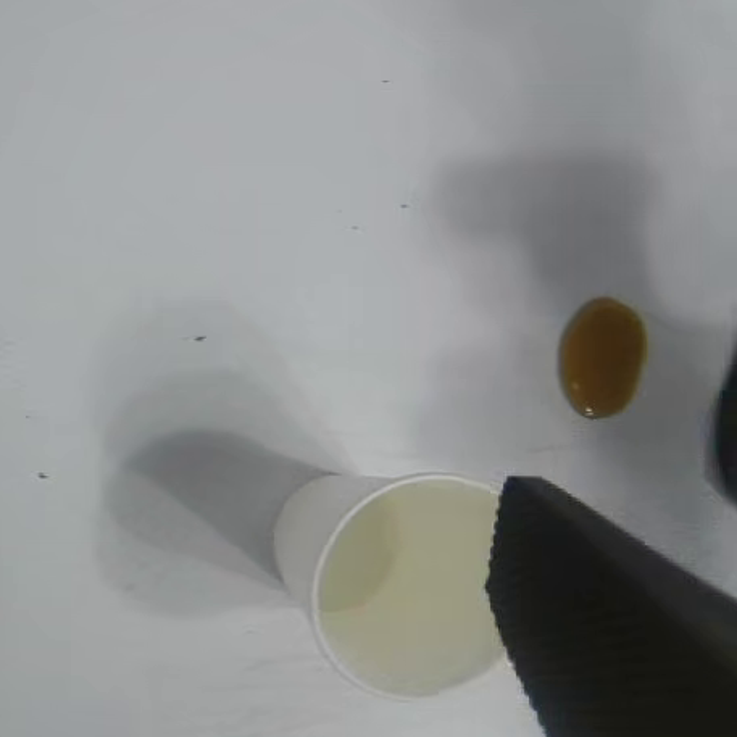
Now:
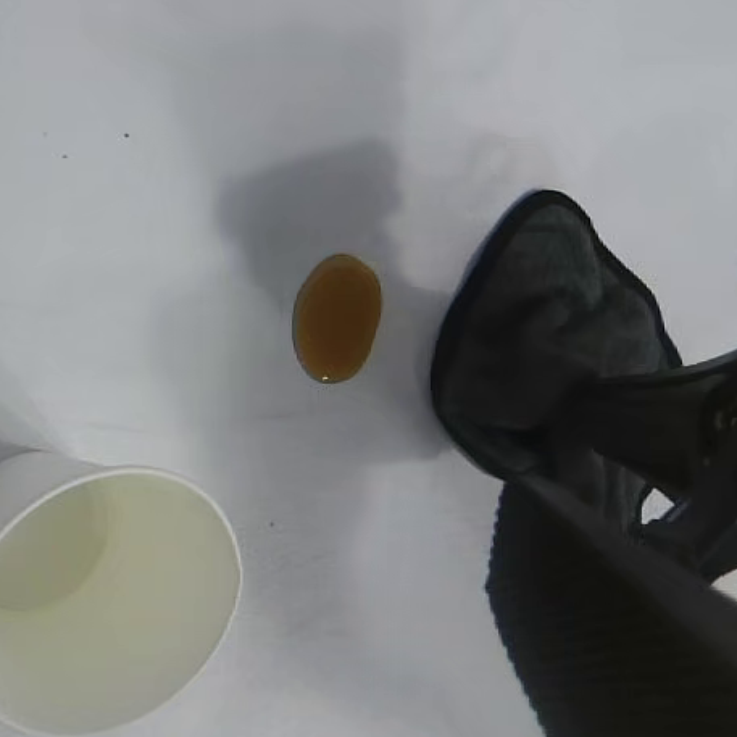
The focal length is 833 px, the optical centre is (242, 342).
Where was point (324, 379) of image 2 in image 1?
[588, 414]
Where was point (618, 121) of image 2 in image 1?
out of view
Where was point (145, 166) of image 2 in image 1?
[418, 230]
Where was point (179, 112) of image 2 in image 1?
[445, 181]
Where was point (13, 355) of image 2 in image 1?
[316, 393]
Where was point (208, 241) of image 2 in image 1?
[475, 290]
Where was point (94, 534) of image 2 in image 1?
[386, 548]
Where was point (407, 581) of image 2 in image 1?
hidden
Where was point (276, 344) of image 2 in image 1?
[541, 381]
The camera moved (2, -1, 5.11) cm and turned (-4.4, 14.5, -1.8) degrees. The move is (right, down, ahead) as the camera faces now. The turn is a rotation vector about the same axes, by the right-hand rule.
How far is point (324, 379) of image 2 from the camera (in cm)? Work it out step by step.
Same point in image 1: (588, 414)
Lens distortion: small
Corrected for the turn = (588, 414) rotated by (4.4, -14.5, 1.8) degrees = (358, 354)
Disparity in x = 358 − 324 = 34 px
Pixels from centre = 358 − 242 = 116 px
Depth = (focal length × move right − pixels from centre × move ahead) ÷ disparity = (833 × 2 − 116 × 5.11) ÷ 34 = (1666 − 592.76) ÷ 34 = 1073.24 ÷ 34 = 31.6 cm
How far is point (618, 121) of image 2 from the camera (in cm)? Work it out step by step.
Same point in image 1: out of view, so can't triangulate
Depth by eye ≈ 40.0 cm
